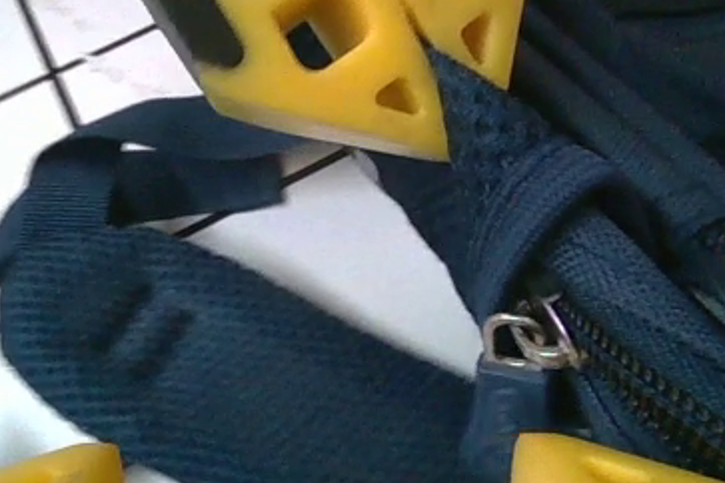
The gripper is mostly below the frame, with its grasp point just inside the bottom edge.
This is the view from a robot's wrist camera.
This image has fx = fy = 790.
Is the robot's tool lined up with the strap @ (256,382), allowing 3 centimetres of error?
no
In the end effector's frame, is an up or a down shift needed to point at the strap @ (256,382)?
down
